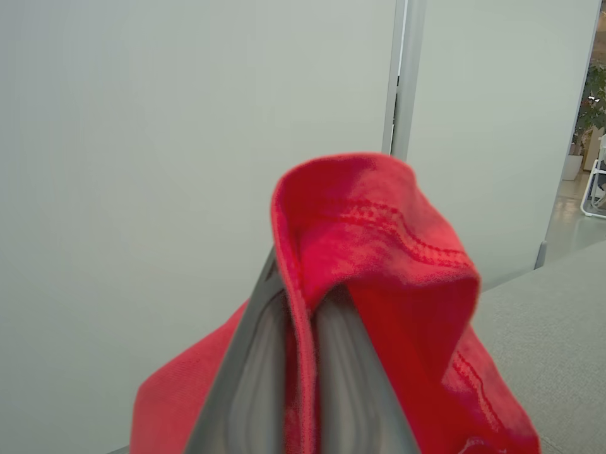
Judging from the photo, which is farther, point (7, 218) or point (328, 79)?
point (328, 79)

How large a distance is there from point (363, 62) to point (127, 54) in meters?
0.42

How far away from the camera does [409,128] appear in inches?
28.04

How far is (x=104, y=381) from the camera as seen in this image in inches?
19.52

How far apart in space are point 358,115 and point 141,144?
0.42 meters

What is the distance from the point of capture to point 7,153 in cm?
34.7

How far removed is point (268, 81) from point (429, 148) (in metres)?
0.46

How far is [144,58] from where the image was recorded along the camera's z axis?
0.40 m

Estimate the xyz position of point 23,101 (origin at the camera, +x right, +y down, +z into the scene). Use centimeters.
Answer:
(-33.5, -15.1, 33.9)

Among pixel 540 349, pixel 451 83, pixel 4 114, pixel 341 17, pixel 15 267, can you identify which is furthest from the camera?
pixel 451 83

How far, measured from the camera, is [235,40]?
45.1 cm

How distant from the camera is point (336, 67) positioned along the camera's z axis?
568mm

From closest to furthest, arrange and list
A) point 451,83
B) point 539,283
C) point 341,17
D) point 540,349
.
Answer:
point 540,349
point 341,17
point 539,283
point 451,83

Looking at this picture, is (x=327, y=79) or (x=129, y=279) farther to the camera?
(x=327, y=79)

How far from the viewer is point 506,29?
0.80m

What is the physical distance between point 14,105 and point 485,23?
3.176 ft

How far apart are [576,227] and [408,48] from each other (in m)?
2.85

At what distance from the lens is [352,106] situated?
0.62 meters

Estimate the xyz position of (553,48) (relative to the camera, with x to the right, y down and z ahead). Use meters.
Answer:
(0.793, -0.564, 0.943)

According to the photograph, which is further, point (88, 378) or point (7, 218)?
point (88, 378)

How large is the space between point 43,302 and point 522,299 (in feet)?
2.60

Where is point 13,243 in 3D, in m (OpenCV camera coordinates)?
(-0.379, 0.022, 0.378)

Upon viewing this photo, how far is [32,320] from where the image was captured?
1.360ft
